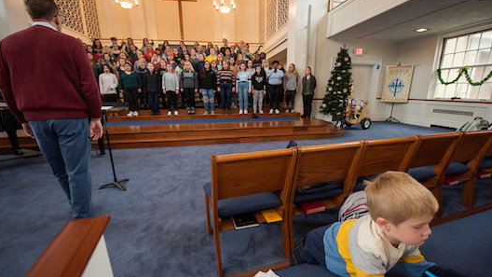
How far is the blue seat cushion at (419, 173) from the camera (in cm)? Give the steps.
Opposite edges: (407, 172), (433, 168)
True size ≈ 23.2 cm
Apparent size = √((433 − 407)² + (172 − 168)²) = 26 px
Focal length ≈ 220 px
Distance = focal length × true size ÷ apparent size = 220 × 23.2 ÷ 26 = 196.3 cm
